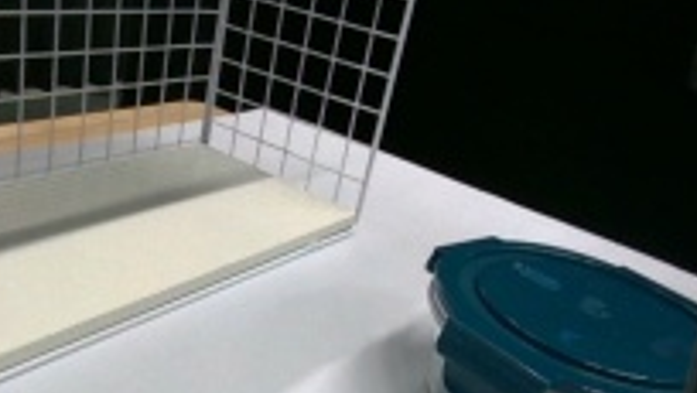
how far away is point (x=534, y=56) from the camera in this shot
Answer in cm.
92.2 centimetres.
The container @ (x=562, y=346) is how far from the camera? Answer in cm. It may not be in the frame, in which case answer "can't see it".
30.9 centimetres.
